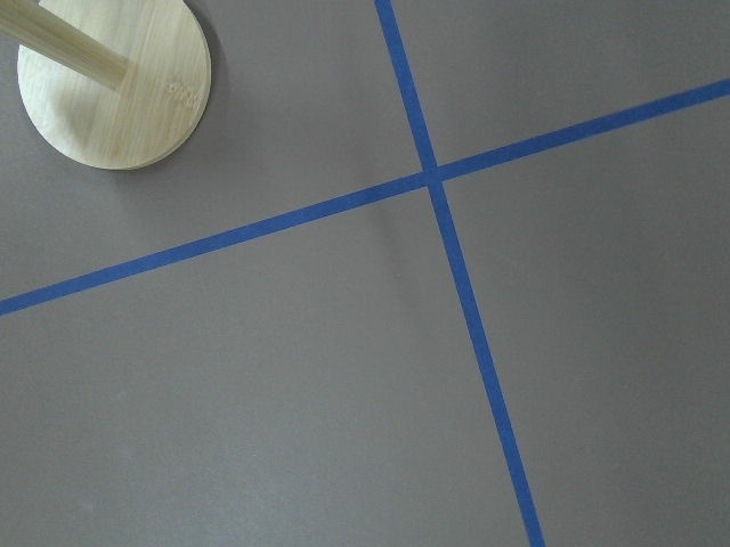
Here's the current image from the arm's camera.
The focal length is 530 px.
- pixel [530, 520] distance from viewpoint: 367mm
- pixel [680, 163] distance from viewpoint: 340mm
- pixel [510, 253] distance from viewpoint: 352mm
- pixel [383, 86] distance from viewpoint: 346mm
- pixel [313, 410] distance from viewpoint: 370mm
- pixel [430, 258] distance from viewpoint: 355mm
